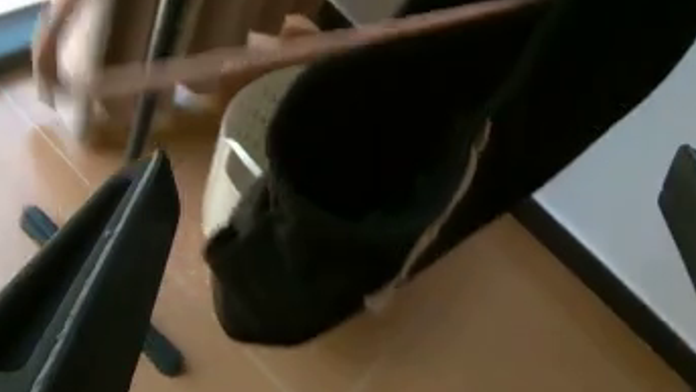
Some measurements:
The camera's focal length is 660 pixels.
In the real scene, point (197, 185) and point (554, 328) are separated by 0.9 m, point to point.
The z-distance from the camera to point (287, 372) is 1.3 m.
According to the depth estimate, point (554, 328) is 1.6 m from the camera.
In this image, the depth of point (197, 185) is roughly 1.4 m.
